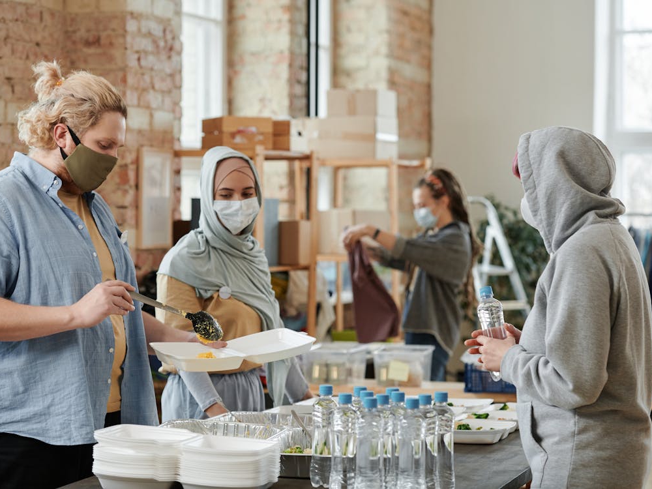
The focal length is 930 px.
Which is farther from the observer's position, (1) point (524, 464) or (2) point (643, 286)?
(1) point (524, 464)

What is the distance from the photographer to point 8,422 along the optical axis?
81.2 inches

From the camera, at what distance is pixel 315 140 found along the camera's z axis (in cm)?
581

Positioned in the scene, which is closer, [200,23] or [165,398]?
[165,398]

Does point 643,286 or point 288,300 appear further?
point 288,300

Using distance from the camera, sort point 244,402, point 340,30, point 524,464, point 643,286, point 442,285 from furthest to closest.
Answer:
point 340,30 > point 442,285 > point 244,402 > point 524,464 > point 643,286

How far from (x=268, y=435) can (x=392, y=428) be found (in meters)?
0.42

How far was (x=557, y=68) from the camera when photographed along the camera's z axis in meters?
7.34

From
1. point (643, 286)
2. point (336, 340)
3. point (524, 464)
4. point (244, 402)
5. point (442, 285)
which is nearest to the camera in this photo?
point (643, 286)

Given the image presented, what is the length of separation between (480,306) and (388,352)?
1805mm

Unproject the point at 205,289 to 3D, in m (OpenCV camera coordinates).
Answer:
(-0.36, 0.13, 2.74)

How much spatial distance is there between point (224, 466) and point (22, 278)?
64 centimetres

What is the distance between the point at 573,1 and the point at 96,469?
6.35 meters

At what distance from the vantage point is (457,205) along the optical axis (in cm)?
470

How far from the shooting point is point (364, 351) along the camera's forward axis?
413cm

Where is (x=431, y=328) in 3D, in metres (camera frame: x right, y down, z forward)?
(0.52, 0.42, 4.58)

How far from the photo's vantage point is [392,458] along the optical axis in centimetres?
183

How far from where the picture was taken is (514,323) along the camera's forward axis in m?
6.97

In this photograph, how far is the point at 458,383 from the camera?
4.14m

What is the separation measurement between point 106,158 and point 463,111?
571 centimetres

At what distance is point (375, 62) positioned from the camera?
7052mm

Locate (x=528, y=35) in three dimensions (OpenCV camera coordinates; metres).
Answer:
(1.61, -1.66, 7.40)

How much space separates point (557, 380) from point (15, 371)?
1173mm
